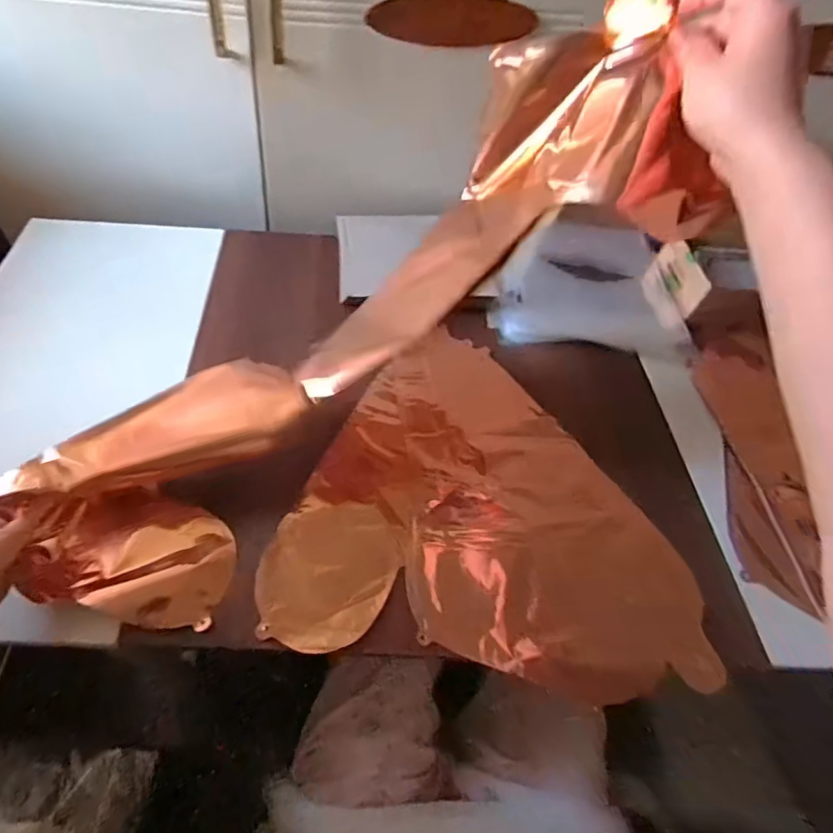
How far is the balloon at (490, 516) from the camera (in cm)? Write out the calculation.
Endpoints: (254, 595), (702, 595)
Real size ≈ 46.8 cm
Size in pixels = 702 − 254 = 448 px
Focal length ≈ 490 px
Distance = focal length × real size ÷ size in pixels = 490 × 46.8 ÷ 448 = 51.2 cm
